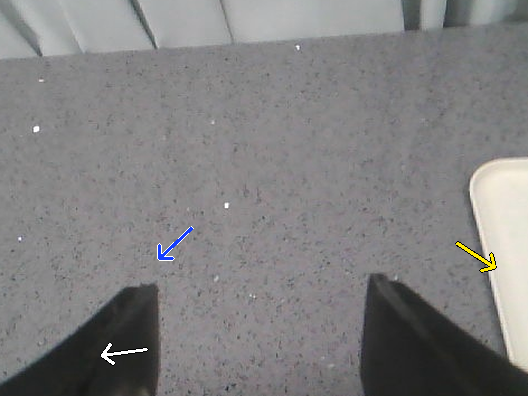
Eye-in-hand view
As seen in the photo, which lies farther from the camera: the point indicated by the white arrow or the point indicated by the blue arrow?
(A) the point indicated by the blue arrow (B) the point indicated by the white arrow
(A)
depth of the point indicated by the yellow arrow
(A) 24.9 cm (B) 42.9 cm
(B)
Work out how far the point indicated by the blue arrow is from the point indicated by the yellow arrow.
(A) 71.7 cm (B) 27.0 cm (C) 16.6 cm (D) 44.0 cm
(B)
